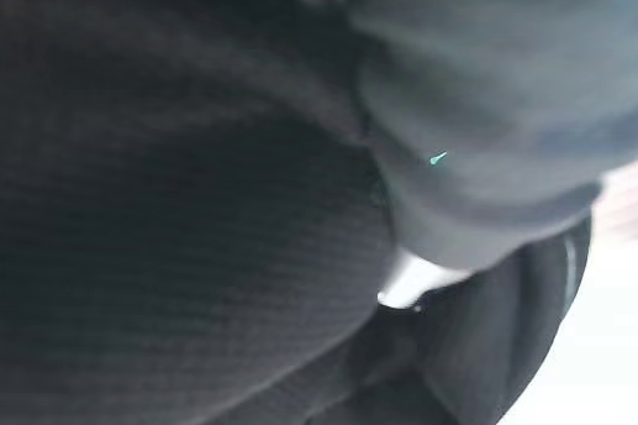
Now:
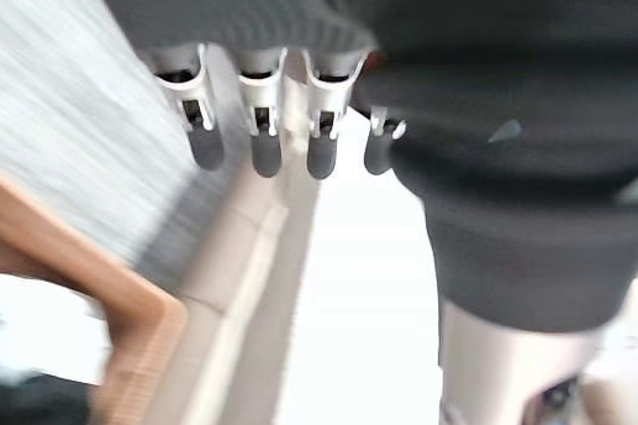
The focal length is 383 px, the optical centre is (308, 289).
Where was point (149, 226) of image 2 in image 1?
out of view
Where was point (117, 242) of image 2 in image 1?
out of view
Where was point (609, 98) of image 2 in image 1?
moved
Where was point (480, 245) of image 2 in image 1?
on the gripper
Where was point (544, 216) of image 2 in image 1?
moved
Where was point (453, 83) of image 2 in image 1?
on the gripper
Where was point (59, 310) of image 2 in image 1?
out of view
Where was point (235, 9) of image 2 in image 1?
moved
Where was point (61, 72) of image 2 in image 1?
out of view
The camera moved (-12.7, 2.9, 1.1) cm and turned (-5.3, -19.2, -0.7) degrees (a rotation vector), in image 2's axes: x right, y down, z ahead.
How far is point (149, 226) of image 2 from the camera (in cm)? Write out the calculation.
Same point in image 1: out of view, so can't triangulate
Depth by eye ≈ 89.1 cm
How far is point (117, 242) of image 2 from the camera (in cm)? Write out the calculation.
Same point in image 1: out of view, so can't triangulate
Depth by eye ≈ 81.6 cm
